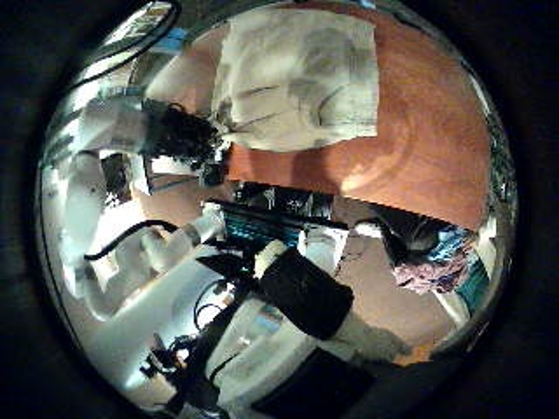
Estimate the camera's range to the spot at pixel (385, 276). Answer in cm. 103.9
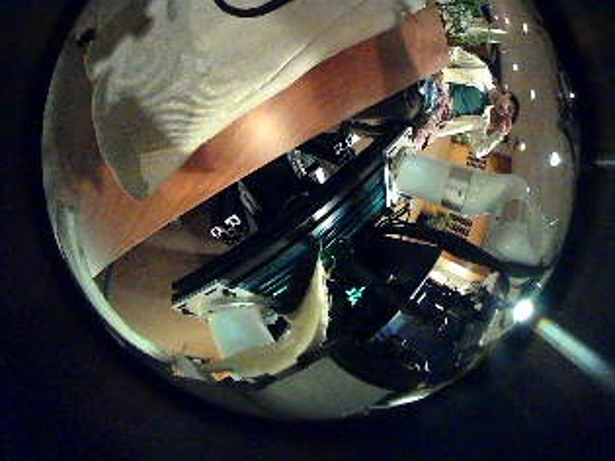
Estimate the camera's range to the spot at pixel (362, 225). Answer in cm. 32.5
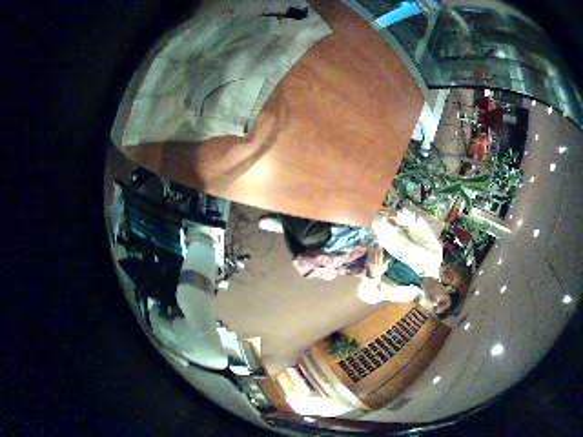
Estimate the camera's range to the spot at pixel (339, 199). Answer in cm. 39.8
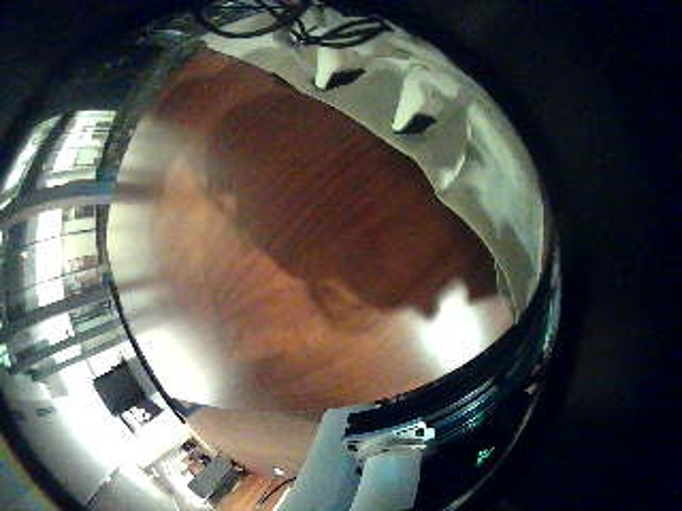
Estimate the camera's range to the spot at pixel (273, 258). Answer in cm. 9.9
